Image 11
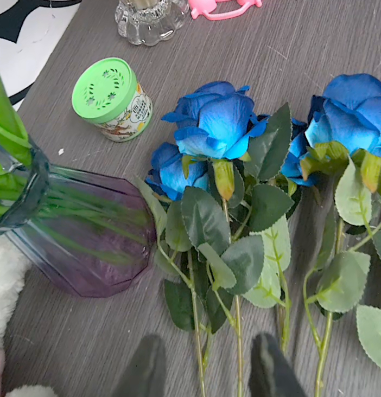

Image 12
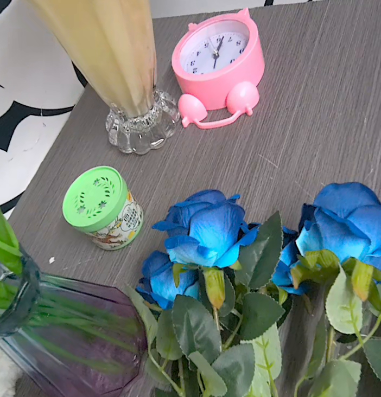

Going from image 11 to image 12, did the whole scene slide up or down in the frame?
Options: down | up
down
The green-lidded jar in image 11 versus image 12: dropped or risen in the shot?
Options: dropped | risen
risen
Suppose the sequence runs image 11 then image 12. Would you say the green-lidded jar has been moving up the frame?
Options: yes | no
no
